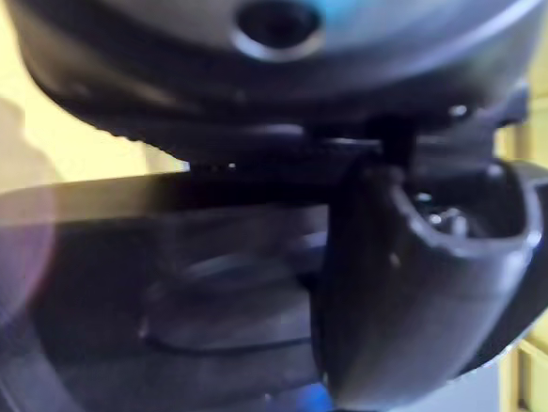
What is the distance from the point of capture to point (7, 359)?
79 millimetres

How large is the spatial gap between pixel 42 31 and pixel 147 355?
3.27 inches

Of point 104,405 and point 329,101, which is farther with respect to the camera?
point 104,405

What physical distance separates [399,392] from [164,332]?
0.224 feet

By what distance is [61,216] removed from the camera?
66 mm

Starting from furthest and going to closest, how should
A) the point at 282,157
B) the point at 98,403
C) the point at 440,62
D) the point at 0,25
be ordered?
1. the point at 0,25
2. the point at 98,403
3. the point at 282,157
4. the point at 440,62

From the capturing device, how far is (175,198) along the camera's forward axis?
7.2cm

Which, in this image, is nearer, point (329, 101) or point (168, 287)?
point (329, 101)

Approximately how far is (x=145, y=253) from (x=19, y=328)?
4.3 cm

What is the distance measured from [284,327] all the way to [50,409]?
7.9 cm

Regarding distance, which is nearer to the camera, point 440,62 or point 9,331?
point 440,62

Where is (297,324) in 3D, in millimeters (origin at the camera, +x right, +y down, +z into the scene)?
(8, 39, 90)

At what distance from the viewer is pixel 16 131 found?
0.530 feet

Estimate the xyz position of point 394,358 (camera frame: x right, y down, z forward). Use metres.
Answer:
(0.029, 0.037, 0.065)

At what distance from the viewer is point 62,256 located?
6.8cm

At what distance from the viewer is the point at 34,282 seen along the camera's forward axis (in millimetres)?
70

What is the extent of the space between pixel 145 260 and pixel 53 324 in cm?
3.3

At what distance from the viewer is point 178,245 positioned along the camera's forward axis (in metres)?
0.07

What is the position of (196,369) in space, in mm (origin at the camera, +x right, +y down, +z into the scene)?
(-25, 53, 89)

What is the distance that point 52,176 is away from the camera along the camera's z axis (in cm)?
18.4

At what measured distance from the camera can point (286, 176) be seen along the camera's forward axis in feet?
0.24

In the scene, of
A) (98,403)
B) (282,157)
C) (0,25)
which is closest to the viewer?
(282,157)

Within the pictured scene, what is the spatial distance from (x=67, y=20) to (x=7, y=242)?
0.168 feet
